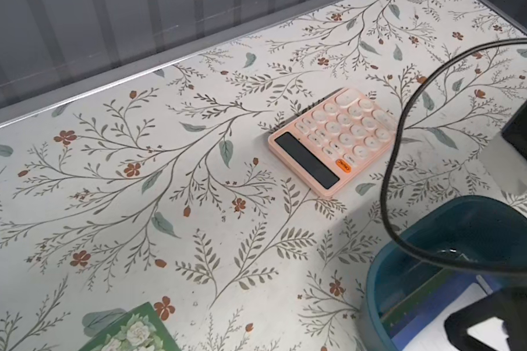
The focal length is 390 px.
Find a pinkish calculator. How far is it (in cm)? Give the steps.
Location: (336, 138)
Edges: (312, 106), (361, 173)
Apparent size = sqrt((361 - 312)**2 + (173 - 106)**2) = 83 px
True size ~ 8.9 cm
Depth = focal length * true size / apparent size = 390 * 8.9 / 83 = 41.8 cm
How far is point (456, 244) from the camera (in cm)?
35.7
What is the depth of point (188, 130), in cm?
40.4
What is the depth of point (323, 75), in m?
0.474
